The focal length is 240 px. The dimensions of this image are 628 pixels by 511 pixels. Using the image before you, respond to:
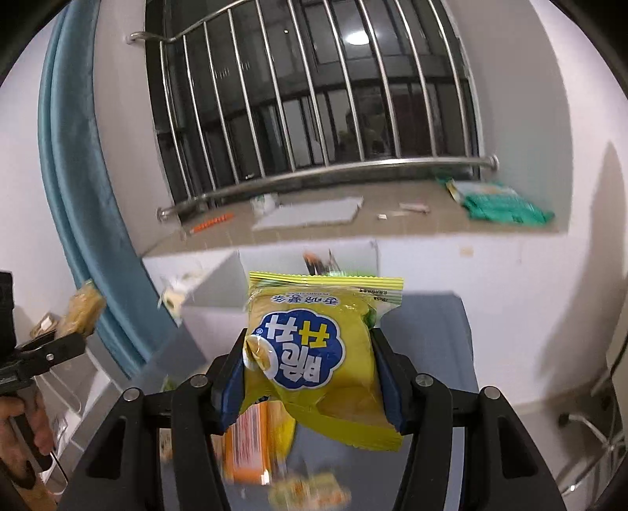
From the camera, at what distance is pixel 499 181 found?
0.579 meters

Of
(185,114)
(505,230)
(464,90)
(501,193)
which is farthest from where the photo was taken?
(185,114)

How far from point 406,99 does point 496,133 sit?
330 millimetres

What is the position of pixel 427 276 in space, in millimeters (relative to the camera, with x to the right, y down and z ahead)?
(223, 10, 419)

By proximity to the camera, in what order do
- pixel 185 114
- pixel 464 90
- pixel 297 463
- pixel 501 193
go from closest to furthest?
pixel 297 463 < pixel 501 193 < pixel 464 90 < pixel 185 114

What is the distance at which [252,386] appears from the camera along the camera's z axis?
85mm

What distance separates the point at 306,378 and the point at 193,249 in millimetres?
584

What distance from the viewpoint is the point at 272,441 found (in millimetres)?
218

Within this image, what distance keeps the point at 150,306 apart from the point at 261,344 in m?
0.766

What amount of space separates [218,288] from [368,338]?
380 mm

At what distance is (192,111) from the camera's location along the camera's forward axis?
805mm

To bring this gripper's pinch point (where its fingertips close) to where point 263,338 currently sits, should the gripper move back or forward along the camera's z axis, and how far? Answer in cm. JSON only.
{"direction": "back", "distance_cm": 4.4}

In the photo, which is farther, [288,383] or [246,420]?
[246,420]

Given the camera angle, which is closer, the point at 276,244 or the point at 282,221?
the point at 276,244

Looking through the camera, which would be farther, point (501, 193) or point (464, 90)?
point (464, 90)

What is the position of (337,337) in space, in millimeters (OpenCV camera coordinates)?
(11, 25, 89)

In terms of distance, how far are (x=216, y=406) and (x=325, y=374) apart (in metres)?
0.039

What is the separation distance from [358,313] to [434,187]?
75.2cm

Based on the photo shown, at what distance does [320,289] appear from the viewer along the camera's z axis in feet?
0.405

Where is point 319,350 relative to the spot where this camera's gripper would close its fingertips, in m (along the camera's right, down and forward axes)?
(0.002, -0.008, -0.046)

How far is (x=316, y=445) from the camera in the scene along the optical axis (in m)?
0.225

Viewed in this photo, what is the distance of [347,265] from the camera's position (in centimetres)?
44.0

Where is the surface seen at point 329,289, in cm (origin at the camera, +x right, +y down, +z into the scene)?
(1.0, 0.9, 12.4)

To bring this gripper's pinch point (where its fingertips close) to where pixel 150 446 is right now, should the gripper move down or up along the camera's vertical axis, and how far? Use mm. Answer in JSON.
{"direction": "down", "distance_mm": 16}

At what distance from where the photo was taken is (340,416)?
0.076m

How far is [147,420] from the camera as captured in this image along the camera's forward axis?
5.4cm

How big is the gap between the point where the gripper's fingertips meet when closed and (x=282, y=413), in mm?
173
